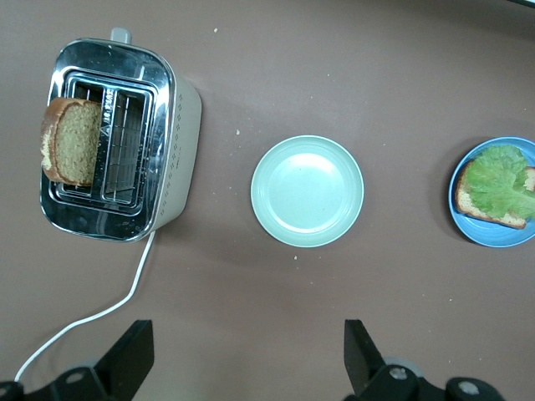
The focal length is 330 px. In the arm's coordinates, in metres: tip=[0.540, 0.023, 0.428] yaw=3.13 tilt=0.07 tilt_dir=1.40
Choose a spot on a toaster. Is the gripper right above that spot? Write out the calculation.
Toaster: pixel (136, 194)
Where the gripper would land: (267, 202)
Offset right in the picture ≈ -0.162 m
Offset up in the picture ≈ 0.039 m
Picture right, in the arm's axes = (cos(yaw), sin(yaw)) = (cos(3.13), sin(3.13)) = (-1.000, 0.012)
Picture up, in the arm's axes = (-sin(yaw), cos(yaw)) = (-0.012, -1.000)
Move = offset right · picture right + offset up · picture up = -0.162 · (-1.000, 0.012) + 0.039 · (-0.012, -1.000) = (0.162, -0.041) m
Goal = tip + move = (0.540, 0.023) + (0.162, -0.041) = (0.702, -0.018) m
Length of the move = √(0.162² + (-0.041)²) = 0.167 m
Lined up (within 0.02 m)? 0.167 ≥ 0.02, so no
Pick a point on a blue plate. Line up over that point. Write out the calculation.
Blue plate: pixel (307, 184)
Where the gripper would land: (267, 202)
Offset right in the picture ≈ 0.073 m
Offset up in the picture ≈ 0.030 m
Picture right, in the arm's axes = (cos(yaw), sin(yaw)) = (cos(3.13), sin(3.13)) = (-1.000, 0.012)
Picture up, in the arm's axes = (-sin(yaw), cos(yaw)) = (-0.012, -1.000)
Move = offset right · picture right + offset up · picture up = 0.073 · (-1.000, 0.012) + 0.030 · (-0.012, -1.000) = (-0.073, -0.029) m
Goal = tip + move = (0.540, 0.023) + (-0.073, -0.029) = (0.467, -0.006) m
Length of the move = √((-0.073)² + (-0.029)²) = 0.079 m
Lined up before the move (within 0.02 m)? 0.079 ≥ 0.02, so no
